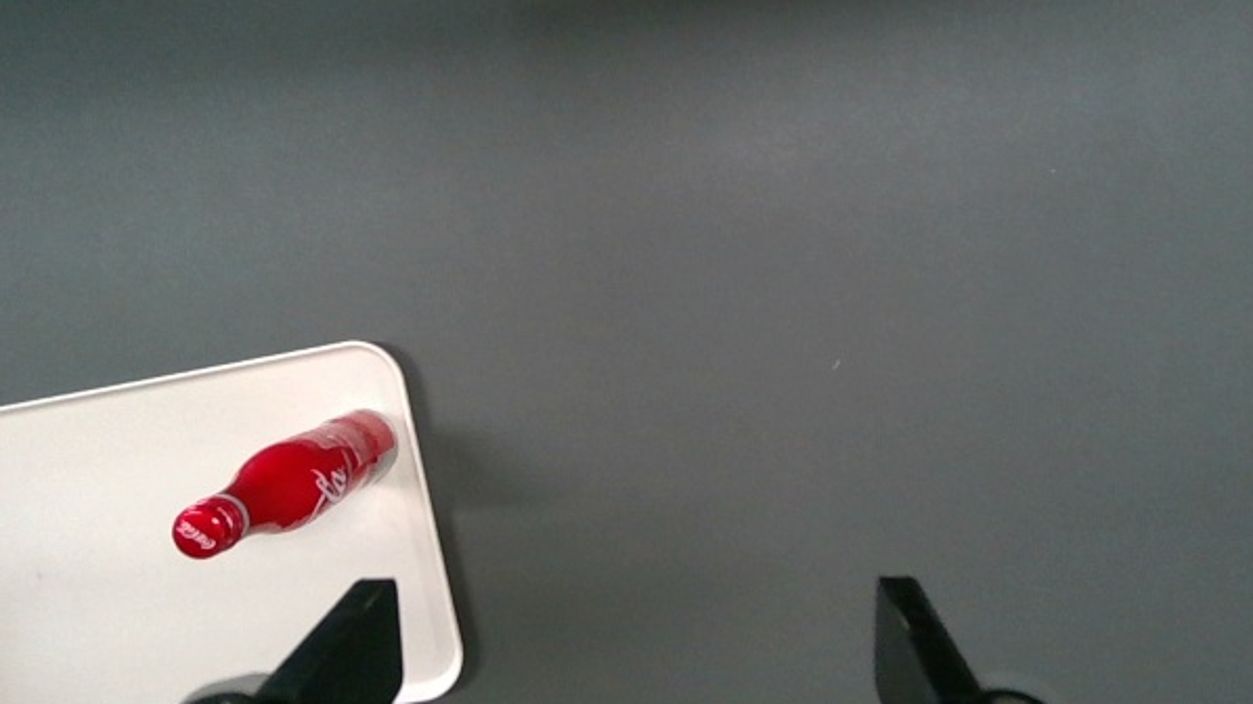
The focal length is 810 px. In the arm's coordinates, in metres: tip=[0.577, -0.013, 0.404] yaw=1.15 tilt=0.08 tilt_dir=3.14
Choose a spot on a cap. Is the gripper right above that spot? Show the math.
Cap: pixel (212, 524)
Going straight down, the gripper lands at: (688, 356)
Gap right in the image ≈ -0.231 m
Gap up in the image ≈ -0.059 m
Image right, in the arm's axes = (cos(yaw), sin(yaw)) = (cos(1.15), sin(1.15)) = (0.408, 0.913)
Image up, in the arm's axes = (-sin(yaw), cos(yaw)) = (-0.913, 0.408)
Move = gap right × image right + gap up × image up = -0.231 × (0.408, 0.913) + (-0.059) × (-0.913, 0.408) = (-0.040, -0.235) m
New position = tip + move = (0.577, -0.013) + (-0.040, -0.235) = (0.537, -0.248) m
Distance to move = √((-0.040)² + (-0.235)²) = 0.238 m
Lined up (within 0.02 m)? 0.238 ≥ 0.02, so no
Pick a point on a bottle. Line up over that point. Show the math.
Bottle: pixel (304, 472)
Going straight down, the gripper lands at: (688, 356)
Gap right in the image ≈ -0.218 m
Gap up in the image ≈ -0.051 m
Image right, in the arm's axes = (cos(yaw), sin(yaw)) = (cos(1.15), sin(1.15)) = (0.408, 0.913)
Image up, in the arm's axes = (-sin(yaw), cos(yaw)) = (-0.913, 0.408)
Move = gap right × image right + gap up × image up = -0.218 × (0.408, 0.913) + (-0.051) × (-0.913, 0.408) = (-0.042, -0.220) m
New position = tip + move = (0.577, -0.013) + (-0.042, -0.220) = (0.535, -0.233) m
Distance to move = √((-0.042)² + (-0.220)²) = 0.224 m
Lined up already (within 0.02 m)? 0.224 ≥ 0.02, so no
